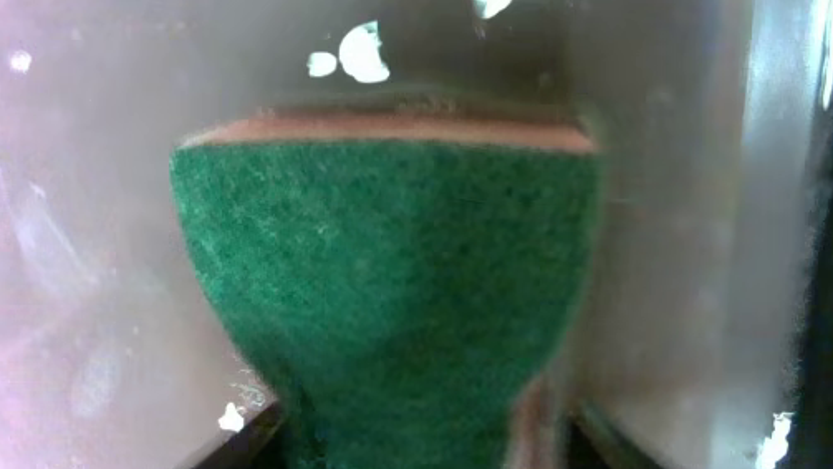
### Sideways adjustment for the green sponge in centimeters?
left by 0.5 centimetres

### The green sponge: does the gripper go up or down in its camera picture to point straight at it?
up

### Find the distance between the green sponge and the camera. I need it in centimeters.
6.7 centimetres

